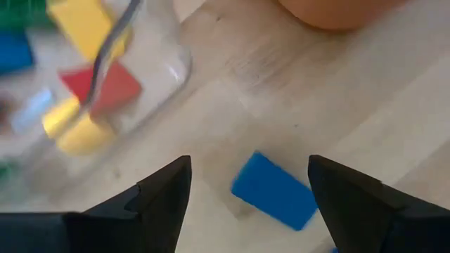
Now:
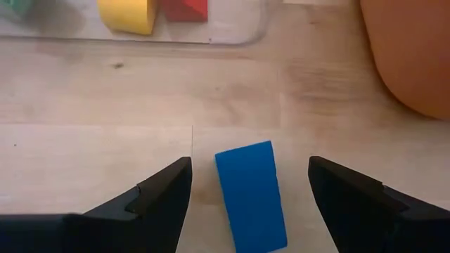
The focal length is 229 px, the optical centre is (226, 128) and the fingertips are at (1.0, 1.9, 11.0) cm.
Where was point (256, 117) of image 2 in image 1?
[236, 129]
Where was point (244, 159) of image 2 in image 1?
[252, 174]
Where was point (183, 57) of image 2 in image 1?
[152, 129]
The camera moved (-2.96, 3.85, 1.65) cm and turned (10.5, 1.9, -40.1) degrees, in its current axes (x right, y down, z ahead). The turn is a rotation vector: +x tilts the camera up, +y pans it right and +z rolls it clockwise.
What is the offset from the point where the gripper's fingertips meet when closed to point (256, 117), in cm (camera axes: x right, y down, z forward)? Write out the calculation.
Match in image 1: (236, 129)
Lens distortion: small
Corrected for the turn = (236, 129) rotated by (-10.5, -1.9, 40.1) degrees = (212, 172)
Parallax in y = 172 - 117 = 55 px
Pixels from centre = 172 - 128 = 44 px
Depth = (focal length · move down - pixels from centre · move ahead) / parallax = (229 · 3.85 - 44 · 1.65) / 55 = (881.65 - 72.6) / 55 = 809.05 / 55 = 14.7 cm
Right of the camera = (x - centre x) · depth / focal length = (256 - 226) · 14.7 / 229 = 1.9 cm
Down from the camera = (y - centre y) · depth / focal length = (117 - 128) · 14.7 / 229 = -0.7 cm
Offset = (right, down, depth) - fingertips = (1.9, -0.7, 14.7) - (1.0, 1.9, 11.0) = (0.9, -2.6, 3.7) cm
Between the fingers? no
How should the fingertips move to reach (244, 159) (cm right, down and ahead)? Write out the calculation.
Match in image 1: (252, 174)
Lens distortion: small
Corrected for the turn = (252, 174) rotated by (-10.5, -1.9, 40.1) degrees = (194, 220)
Parallax in y = 220 - 159 = 61 px
Pixels from centre = 220 - 128 = 92 px
Depth = (focal length · move down - pixels from centre · move ahead) / parallax = (229 · 3.85 - 92 · 1.65) / 61 = (881.65 - 151.8) / 61 = 729.85 / 61 = 12.0 cm
Right of the camera = (x - centre x) · depth / focal length = (244 - 226) · 12.0 / 229 = 0.9 cm
Down from the camera = (y - centre y) · depth / focal length = (159 - 128) · 12.0 / 229 = 1.6 cm
Offset = (right, down, depth) - fingertips = (0.9, 1.6, 12.0) - (1.0, 1.9, 11.0) = (-0.1, -0.3, 1.0) cm
Between the fingers? maybe
